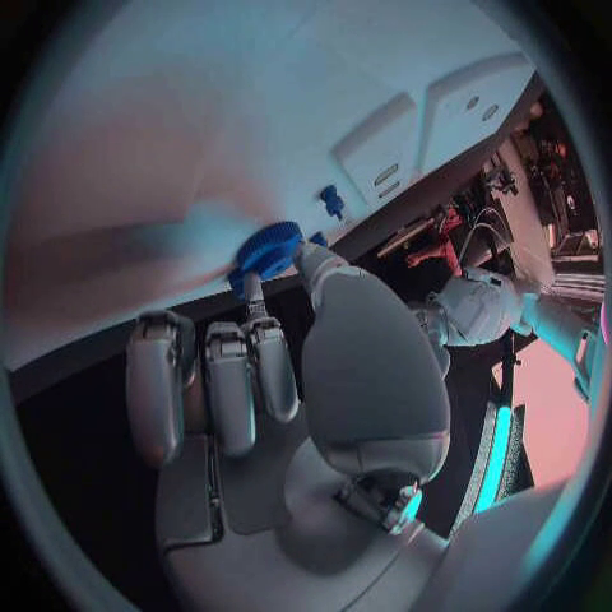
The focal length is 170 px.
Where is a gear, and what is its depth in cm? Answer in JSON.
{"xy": [267, 246], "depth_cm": 12.5}
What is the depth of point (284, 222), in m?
0.129
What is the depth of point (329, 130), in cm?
6.6
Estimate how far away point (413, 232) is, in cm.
127.5
